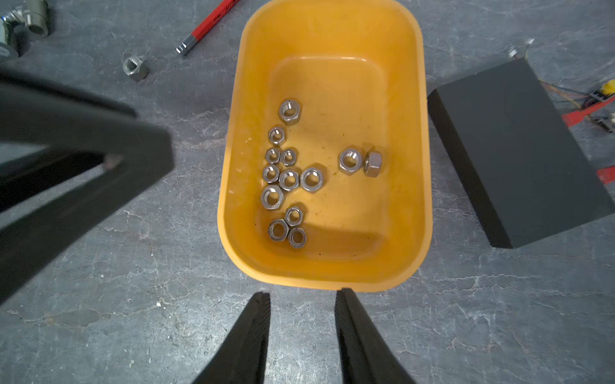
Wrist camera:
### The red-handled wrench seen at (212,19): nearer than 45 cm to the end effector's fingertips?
Yes

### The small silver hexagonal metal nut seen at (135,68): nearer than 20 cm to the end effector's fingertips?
No

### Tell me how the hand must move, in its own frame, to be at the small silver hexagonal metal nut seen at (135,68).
Left: 22.3 cm, up: 9.3 cm and forward: 25.4 cm

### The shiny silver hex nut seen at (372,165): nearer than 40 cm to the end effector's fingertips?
Yes

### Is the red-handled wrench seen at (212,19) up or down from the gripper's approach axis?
Up

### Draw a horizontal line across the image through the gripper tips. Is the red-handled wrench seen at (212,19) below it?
No

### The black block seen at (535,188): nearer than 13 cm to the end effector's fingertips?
No

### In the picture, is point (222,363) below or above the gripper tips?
Below

